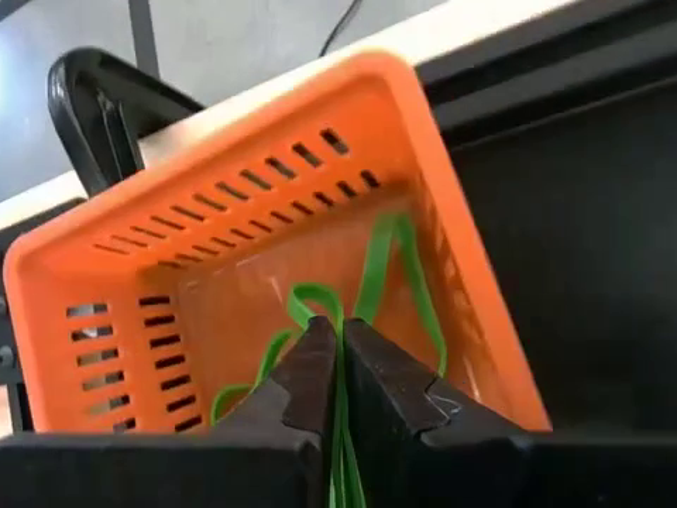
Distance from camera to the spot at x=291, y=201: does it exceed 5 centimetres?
yep

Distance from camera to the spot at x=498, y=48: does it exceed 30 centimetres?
nope

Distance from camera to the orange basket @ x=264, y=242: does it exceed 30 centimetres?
nope

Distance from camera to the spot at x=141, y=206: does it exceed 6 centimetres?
yep

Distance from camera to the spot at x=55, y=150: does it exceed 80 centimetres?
yep

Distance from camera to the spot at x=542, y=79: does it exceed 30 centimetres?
nope

